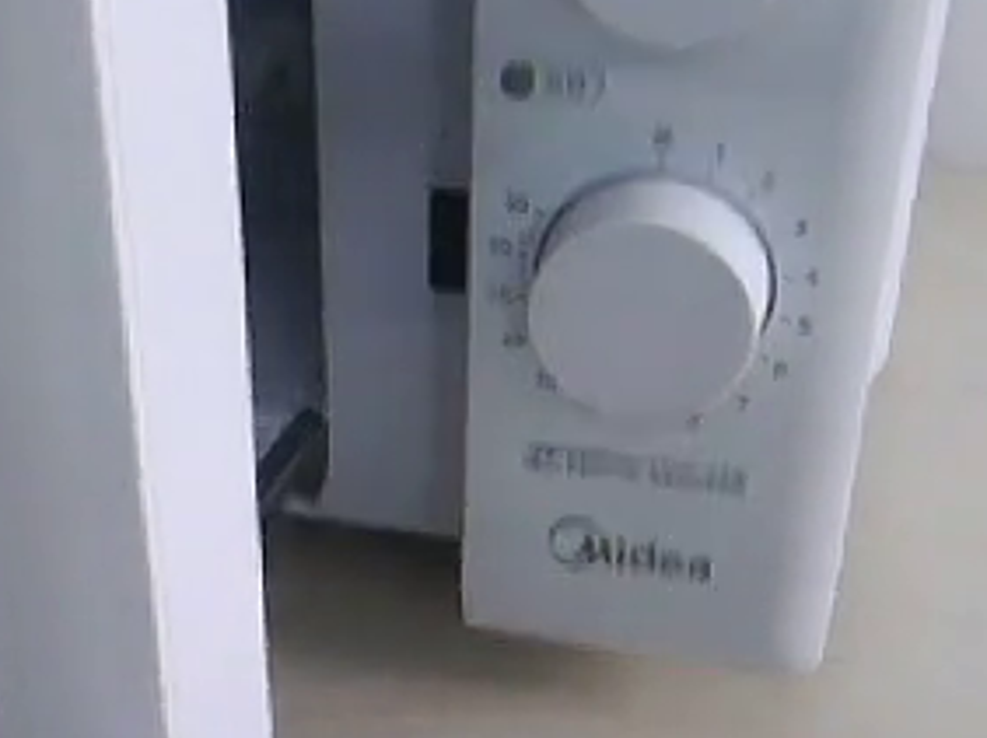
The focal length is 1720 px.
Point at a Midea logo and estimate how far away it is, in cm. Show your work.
Location: (582, 543)
Edges: (549, 542), (713, 559)
Apparent size = √((713 − 549)² + (559 − 542)²) = 165 px
Actual size ≈ 3.4 cm
Depth = focal length × actual size / apparent size = 1720 × 3.4 / 165 = 35.4 cm
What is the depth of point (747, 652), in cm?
37.4
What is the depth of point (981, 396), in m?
0.500
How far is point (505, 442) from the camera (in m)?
0.366
